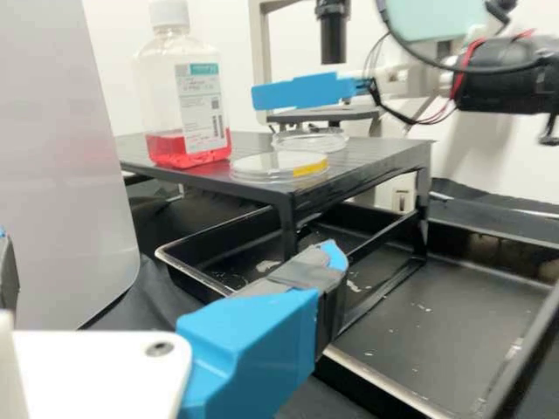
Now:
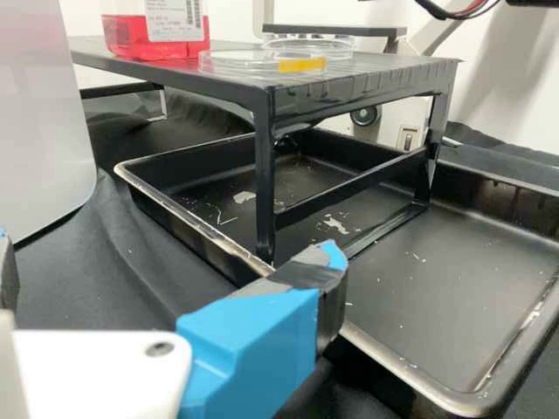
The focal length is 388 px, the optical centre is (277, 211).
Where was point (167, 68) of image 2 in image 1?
[205, 176]
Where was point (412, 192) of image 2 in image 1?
[411, 248]
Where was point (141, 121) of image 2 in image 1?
[162, 203]
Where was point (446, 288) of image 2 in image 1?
[449, 333]
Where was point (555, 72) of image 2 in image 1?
[521, 131]
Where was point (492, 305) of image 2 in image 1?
[489, 344]
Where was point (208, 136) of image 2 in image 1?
[224, 211]
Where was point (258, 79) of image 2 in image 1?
[280, 184]
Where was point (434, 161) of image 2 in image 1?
[426, 220]
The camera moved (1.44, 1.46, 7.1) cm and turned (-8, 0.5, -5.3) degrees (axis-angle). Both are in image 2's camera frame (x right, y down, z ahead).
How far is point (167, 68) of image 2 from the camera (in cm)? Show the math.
Same point in image 1: (205, 176)
Lens distortion: small
Without the rotation = (205, 176) rotated by (8, -0.5, 5.3) degrees = (206, 113)
Disparity in y = 113 − 68 = 45 px
Pixels from centre = 113 − 211 = -98 px
Depth = (focal length × move down − pixels from centre × move ahead) / disparity = (388 × 1.46 − (-98) × 7.1) / 45 = (566.48 − (-695.8)) / 45 = 1262.28 / 45 = 28.1 cm
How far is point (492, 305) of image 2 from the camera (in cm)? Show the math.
Same point in image 1: (489, 344)
Lens distortion: small
Without the rotation = (489, 344) rotated by (8, -0.5, 5.3) degrees = (466, 303)
Disparity in x = 466 − 492 = -26 px
Pixels from centre = 466 − 277 = 189 px
Depth = (focal length × move right − pixels from centre × move ahead) / disparity = (388 × 1.44 − 189 × 7.1) / (-26) = (558.72 − 1341.9) / (-26) = -783.18 / (-26) = 30.1 cm
